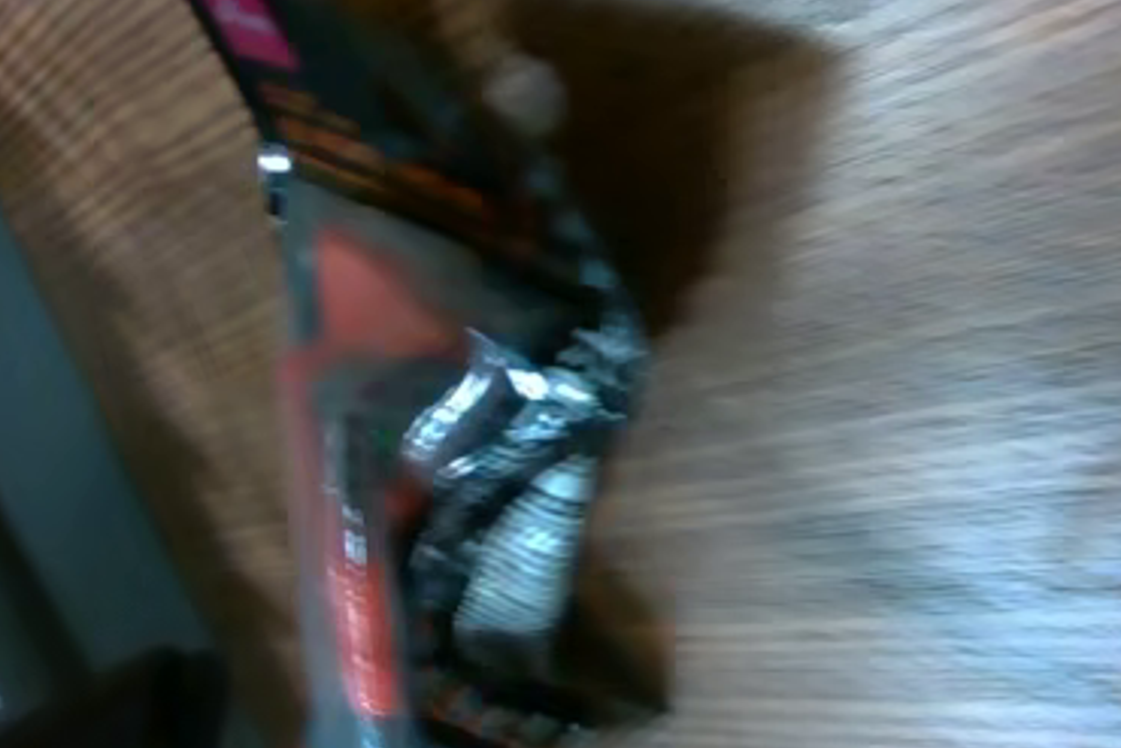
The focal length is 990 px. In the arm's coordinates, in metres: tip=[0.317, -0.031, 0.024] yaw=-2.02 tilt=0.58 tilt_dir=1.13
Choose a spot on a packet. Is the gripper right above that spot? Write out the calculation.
Packet: at (465, 361)
Going straight down, the gripper lands at: (819, 525)
Offset right in the image ≈ -0.037 m
Offset up in the image ≈ 0.021 m
Image right, in the arm's axes = (cos(yaw), sin(yaw)) = (cos(-2.02), sin(-2.02)) = (-0.434, -0.901)
Image up, in the arm's axes = (-sin(yaw), cos(yaw)) = (0.901, -0.434)
Move = offset right × image right + offset up × image up = -0.037 × (-0.434, -0.901) + 0.021 × (0.901, -0.434) = (0.035, 0.024) m
Target = tip + move = (0.317, -0.031) + (0.035, 0.024) = (0.352, -0.007) m
Length of the move = √(0.035² + 0.024²) = 0.042 m
Lined up (within 0.02 m)? 0.042 ≥ 0.02, so no
